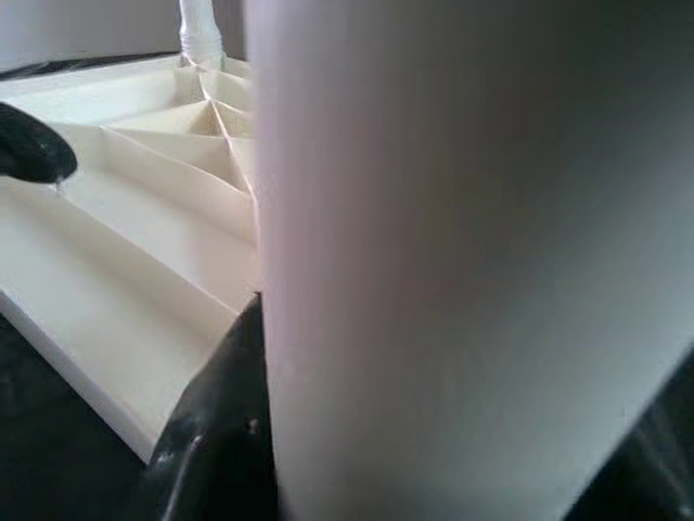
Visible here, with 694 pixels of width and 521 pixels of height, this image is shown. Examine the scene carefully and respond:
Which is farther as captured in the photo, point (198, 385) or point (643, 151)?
point (198, 385)

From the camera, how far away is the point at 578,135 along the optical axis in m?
0.04

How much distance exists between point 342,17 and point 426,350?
3.5 cm

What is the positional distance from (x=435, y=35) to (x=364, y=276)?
0.079 feet

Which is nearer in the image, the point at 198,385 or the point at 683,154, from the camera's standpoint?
the point at 683,154

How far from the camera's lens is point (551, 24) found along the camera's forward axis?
3.5cm

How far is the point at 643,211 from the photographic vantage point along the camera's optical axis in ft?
0.14

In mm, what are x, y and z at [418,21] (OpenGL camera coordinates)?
(6, 20, -36)

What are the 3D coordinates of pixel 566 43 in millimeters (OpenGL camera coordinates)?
(18, 17, -36)

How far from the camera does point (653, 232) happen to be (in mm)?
44

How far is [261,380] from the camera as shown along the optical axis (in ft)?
0.20

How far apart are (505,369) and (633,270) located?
17 mm

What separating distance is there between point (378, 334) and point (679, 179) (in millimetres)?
34

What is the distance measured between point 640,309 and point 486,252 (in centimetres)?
2.1

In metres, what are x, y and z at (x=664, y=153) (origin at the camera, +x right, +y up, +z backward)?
(0.029, 0.009, -0.040)

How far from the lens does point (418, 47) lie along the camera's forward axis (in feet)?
0.12

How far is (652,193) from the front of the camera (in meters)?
0.04

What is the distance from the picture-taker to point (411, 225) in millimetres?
44

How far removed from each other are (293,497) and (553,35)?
0.200 feet

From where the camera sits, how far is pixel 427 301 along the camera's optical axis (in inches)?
1.85
